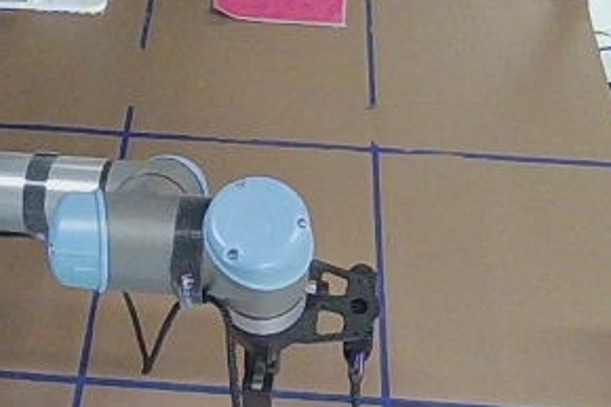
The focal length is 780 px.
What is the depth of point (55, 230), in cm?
57.1
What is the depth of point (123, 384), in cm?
101.7
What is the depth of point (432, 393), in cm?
101.0
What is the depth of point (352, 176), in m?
1.204
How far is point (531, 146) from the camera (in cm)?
123.6
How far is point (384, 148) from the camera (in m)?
1.239
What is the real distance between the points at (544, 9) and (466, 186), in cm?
43.5
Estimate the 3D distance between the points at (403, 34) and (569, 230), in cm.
44.5
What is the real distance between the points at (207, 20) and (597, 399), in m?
0.858
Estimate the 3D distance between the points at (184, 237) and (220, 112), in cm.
73.0
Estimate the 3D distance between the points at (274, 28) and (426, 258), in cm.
50.2
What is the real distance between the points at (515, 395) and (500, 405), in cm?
2.6
